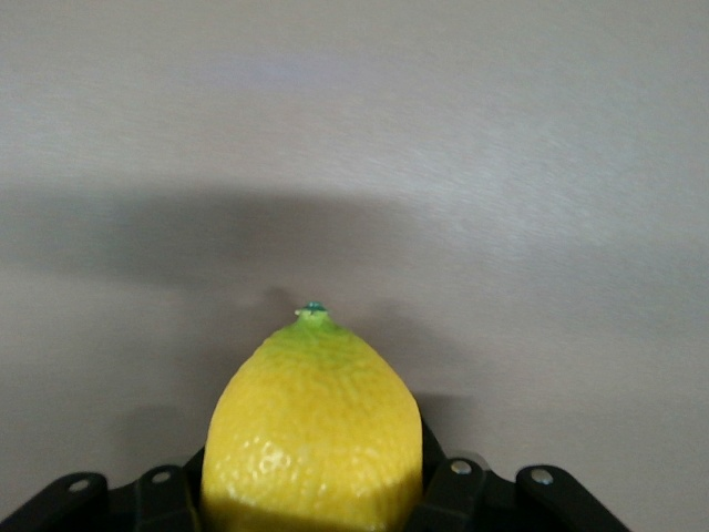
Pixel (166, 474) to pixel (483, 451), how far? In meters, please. roughly 0.112 m
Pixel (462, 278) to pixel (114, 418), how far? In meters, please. roughly 0.140 m
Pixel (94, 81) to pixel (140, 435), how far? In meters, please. roughly 0.129 m
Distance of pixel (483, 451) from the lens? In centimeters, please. roughly 16.3 cm
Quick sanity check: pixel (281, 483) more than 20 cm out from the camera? no
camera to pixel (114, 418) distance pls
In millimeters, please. roughly 161 mm
